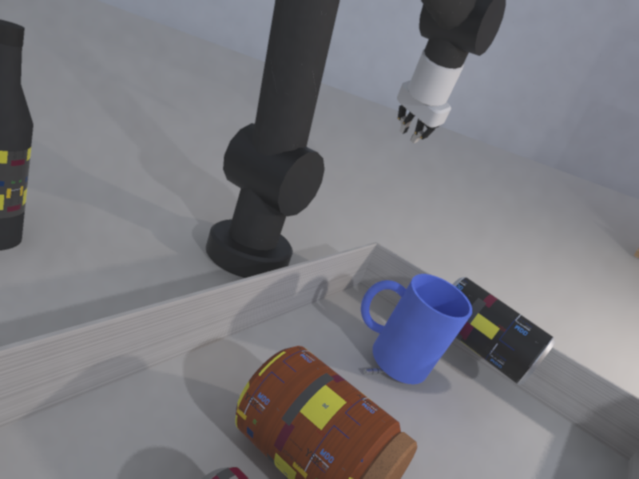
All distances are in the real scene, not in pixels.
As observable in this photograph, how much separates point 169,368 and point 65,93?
0.958 meters

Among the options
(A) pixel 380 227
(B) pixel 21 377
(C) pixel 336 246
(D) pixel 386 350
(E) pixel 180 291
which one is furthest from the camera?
(A) pixel 380 227

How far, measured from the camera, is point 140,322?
0.393 metres

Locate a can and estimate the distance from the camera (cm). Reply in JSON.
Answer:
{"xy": [502, 334], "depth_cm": 52.0}

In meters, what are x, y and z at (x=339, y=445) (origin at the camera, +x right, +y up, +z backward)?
(0.014, -0.142, -0.329)

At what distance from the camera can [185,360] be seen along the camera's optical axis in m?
0.459

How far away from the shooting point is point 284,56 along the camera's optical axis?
0.534 metres

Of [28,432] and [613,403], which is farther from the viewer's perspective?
[613,403]

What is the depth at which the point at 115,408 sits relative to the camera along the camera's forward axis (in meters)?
0.384

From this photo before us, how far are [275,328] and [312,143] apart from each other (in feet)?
3.540

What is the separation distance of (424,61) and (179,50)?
2.078m

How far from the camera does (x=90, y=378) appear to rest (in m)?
0.381

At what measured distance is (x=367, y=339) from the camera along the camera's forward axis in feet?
1.963

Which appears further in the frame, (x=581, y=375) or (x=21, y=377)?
(x=581, y=375)

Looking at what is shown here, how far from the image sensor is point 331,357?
541 millimetres

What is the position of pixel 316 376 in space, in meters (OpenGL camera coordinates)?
(-0.002, -0.105, -0.368)

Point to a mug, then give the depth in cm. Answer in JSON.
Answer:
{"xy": [416, 326], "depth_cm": 49.6}

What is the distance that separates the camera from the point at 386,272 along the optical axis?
0.702m

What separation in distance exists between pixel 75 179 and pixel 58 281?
0.948 ft
